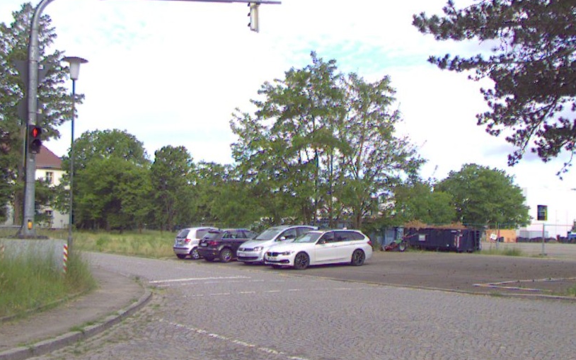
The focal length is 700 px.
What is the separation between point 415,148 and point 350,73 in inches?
238

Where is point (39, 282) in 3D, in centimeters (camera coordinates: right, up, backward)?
(-464, -183, -1249)

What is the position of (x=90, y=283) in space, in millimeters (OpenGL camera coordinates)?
(-4527, -2263, -15464)

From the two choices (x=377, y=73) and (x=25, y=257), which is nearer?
(x=25, y=257)

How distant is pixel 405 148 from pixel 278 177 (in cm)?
997

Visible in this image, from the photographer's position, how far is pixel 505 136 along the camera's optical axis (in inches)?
989

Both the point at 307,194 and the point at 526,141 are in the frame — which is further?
the point at 307,194

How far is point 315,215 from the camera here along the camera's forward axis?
4368cm

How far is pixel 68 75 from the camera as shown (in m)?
17.0

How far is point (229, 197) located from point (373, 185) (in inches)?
329

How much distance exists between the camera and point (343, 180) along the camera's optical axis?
3554 cm

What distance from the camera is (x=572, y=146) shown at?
82.5 feet

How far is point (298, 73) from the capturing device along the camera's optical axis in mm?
37568

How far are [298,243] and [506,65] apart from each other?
408 inches

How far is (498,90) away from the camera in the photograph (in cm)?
2293

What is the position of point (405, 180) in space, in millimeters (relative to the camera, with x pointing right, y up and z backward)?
(6954, -35, -43101)

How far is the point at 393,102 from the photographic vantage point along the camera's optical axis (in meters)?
43.7

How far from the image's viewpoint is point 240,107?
1532 inches

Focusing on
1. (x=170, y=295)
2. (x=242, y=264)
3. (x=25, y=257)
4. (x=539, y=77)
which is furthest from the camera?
(x=242, y=264)

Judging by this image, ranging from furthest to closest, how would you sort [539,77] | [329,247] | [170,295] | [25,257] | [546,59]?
[329,247]
[539,77]
[546,59]
[170,295]
[25,257]

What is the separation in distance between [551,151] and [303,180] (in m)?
12.6

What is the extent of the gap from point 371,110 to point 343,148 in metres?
2.82
